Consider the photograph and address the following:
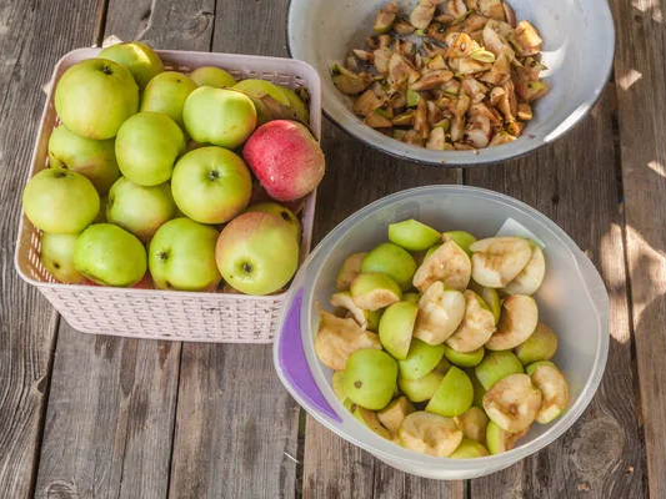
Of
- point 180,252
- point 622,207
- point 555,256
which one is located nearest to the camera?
point 180,252

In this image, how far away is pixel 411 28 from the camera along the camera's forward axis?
1.33 metres

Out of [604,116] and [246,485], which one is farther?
[604,116]

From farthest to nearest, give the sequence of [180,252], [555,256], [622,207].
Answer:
[622,207] > [555,256] > [180,252]

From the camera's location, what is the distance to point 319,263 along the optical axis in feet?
3.40

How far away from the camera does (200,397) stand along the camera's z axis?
3.70 feet

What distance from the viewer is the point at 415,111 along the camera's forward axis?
1.23 meters

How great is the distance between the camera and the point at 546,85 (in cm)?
126

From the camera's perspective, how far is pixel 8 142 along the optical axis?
1.28 metres

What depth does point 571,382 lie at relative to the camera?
3.35 feet

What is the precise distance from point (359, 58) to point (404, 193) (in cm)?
35

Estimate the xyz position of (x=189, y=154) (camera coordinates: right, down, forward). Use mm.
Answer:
(-182, -121, 909)

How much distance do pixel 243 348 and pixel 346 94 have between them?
0.48 metres

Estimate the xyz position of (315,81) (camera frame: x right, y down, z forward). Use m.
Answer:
(-0.03, -0.25, 1.08)

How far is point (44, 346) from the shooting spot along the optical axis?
115cm

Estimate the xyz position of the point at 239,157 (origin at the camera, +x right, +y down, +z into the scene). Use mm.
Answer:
(-123, -120, 937)

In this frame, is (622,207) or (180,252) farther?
(622,207)

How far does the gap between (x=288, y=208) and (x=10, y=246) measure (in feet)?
1.74

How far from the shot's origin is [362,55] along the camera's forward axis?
1301 mm

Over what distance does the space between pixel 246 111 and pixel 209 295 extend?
24cm

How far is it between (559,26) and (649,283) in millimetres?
478

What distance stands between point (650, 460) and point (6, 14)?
4.59 ft
